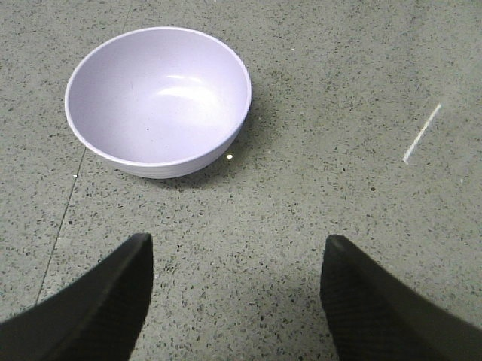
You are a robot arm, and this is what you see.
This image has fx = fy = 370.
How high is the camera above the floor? 26.2 centimeters
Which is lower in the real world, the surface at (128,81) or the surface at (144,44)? the surface at (128,81)
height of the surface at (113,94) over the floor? 2.8 centimeters
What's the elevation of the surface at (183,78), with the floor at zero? 2.4 centimeters
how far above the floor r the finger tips 14.4 centimeters
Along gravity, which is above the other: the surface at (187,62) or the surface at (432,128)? the surface at (187,62)
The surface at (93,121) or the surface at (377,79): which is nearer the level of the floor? the surface at (377,79)
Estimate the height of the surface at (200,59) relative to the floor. 4.1 centimeters
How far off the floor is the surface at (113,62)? 4.5 centimeters
